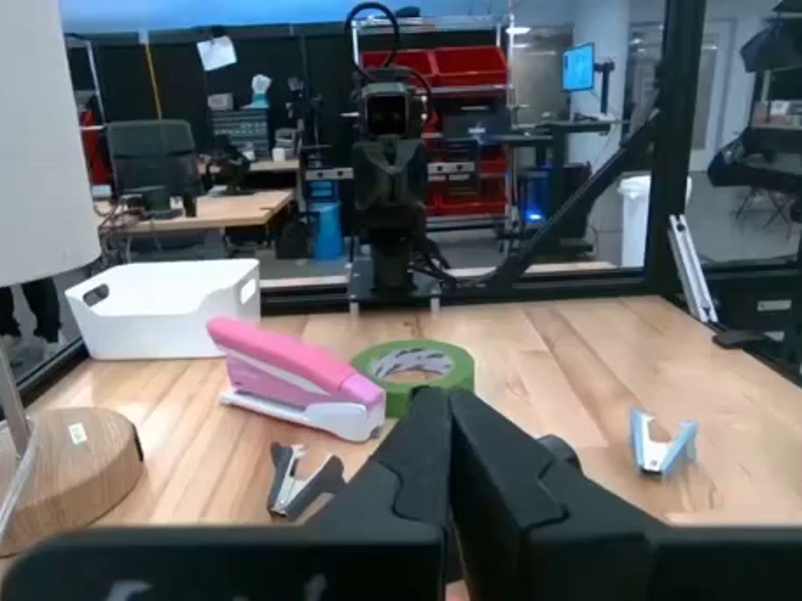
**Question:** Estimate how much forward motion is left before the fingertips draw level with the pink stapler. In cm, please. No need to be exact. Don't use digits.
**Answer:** thirty-three centimetres

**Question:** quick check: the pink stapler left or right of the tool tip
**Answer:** left

